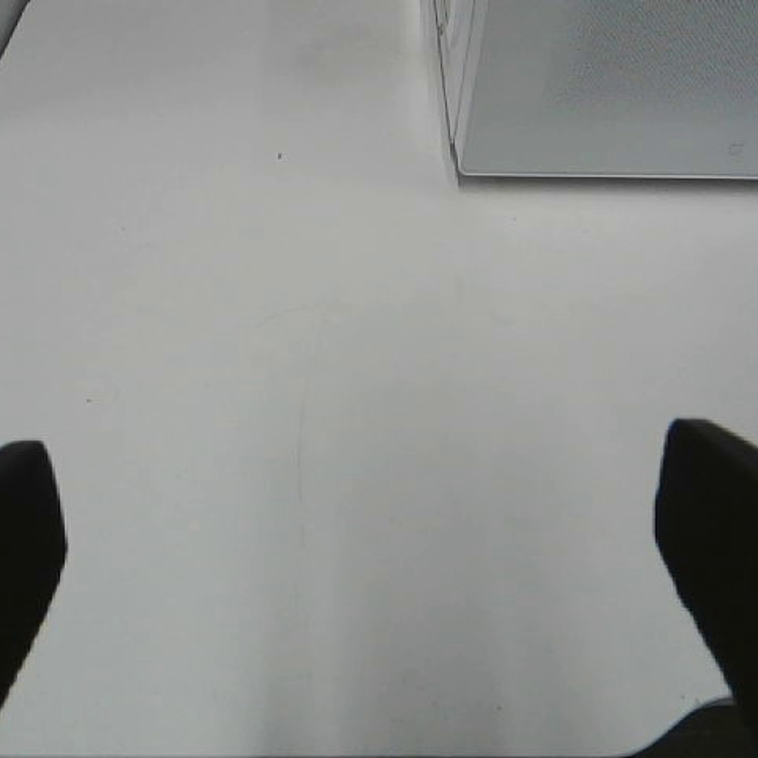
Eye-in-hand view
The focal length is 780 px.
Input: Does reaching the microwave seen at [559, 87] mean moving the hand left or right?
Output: Right.
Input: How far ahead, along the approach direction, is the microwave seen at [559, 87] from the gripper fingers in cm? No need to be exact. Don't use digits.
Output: Thirty-nine centimetres.
